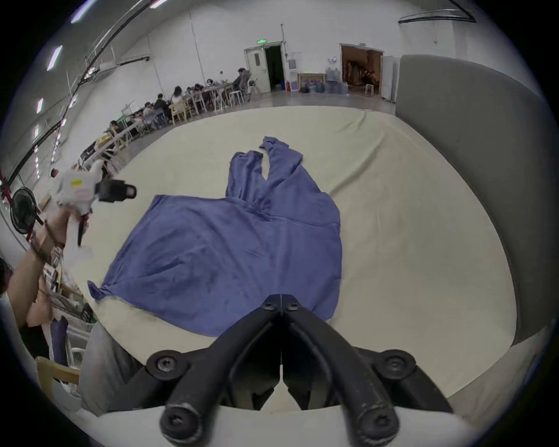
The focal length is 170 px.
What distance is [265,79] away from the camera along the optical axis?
484.0 cm

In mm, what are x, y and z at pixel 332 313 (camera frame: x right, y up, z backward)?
(77, -132, -214)

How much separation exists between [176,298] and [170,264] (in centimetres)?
7.6

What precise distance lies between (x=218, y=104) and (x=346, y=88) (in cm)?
432.0

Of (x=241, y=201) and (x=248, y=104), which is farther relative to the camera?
(x=248, y=104)

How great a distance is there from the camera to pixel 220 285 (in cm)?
25.8

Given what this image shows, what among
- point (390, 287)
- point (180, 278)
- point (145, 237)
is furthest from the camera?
point (145, 237)

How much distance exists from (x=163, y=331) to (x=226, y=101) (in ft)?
18.783

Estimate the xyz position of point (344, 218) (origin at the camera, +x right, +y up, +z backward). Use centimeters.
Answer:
(13.3, 1.1, -32.5)

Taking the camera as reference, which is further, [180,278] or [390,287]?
[180,278]

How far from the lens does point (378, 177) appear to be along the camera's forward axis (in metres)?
0.403

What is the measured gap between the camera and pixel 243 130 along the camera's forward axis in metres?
0.744

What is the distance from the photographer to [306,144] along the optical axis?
0.556 metres

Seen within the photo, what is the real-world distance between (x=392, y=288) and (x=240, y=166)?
1.600ft

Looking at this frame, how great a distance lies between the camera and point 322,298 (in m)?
0.231

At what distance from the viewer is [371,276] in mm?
242

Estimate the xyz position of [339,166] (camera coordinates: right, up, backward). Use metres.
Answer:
(0.176, 0.168, -0.447)

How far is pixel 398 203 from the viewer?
13.18 inches

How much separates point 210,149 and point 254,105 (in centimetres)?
434.6

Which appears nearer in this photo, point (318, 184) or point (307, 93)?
point (318, 184)

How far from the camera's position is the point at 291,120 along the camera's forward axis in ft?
2.535

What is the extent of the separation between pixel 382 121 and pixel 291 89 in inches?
239.73

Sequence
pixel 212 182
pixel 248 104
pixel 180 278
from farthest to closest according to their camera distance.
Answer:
pixel 248 104
pixel 212 182
pixel 180 278
